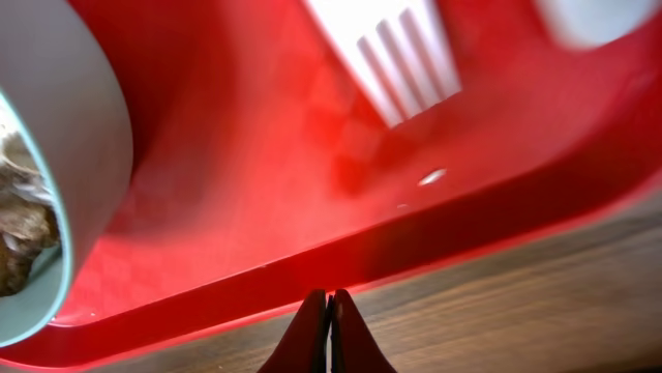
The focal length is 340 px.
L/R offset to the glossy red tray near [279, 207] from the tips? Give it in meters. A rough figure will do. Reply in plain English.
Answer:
The TCP must translate sideways to align with the glossy red tray near [279, 207], by 0.02 m to the left.
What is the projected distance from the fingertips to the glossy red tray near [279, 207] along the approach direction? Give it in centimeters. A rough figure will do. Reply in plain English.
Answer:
The gripper's remaining advance to be level with the glossy red tray near [279, 207] is 3 cm.
